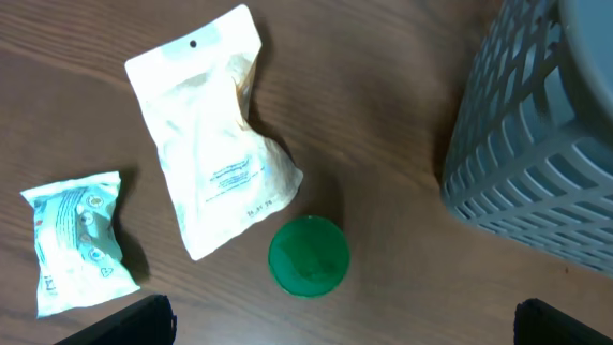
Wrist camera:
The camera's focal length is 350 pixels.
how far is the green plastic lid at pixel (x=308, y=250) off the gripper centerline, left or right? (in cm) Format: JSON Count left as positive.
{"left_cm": 2.9}
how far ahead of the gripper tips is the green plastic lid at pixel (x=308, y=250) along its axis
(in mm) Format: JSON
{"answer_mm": 159}
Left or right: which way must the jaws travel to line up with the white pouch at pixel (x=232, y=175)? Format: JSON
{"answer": "left"}
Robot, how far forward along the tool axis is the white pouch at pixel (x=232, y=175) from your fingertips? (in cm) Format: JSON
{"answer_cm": 23.5}
